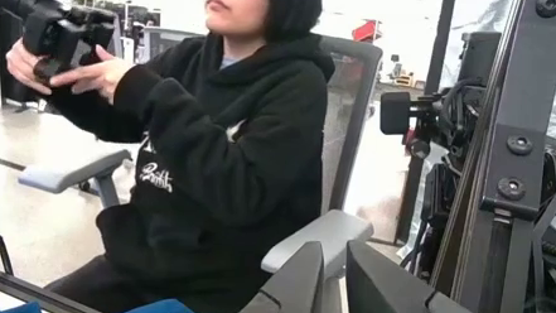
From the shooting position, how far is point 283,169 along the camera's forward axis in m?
0.53

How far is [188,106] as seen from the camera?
50.9 cm

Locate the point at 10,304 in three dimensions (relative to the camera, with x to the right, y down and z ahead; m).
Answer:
(-0.225, 0.125, 0.344)

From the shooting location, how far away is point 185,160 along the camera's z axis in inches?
19.86

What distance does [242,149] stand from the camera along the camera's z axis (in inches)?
20.54

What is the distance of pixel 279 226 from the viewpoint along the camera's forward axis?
552 millimetres

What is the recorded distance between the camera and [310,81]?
0.56 meters

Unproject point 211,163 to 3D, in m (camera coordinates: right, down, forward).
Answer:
(-0.081, 0.009, 0.505)

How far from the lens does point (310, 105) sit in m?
0.55

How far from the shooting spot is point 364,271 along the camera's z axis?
8.3cm

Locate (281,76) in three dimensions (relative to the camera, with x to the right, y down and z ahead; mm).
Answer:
(6, -107, 562)

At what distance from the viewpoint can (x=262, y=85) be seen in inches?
22.10
